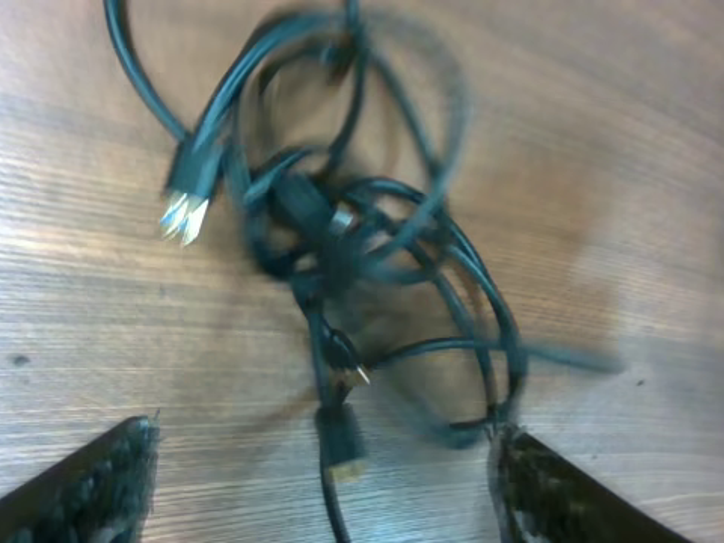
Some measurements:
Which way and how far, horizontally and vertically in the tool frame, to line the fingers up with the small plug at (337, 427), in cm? You'd move 0.4 cm to the right and 9.6 cm down.
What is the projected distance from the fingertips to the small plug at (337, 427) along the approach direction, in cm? Estimated 10.6 cm.
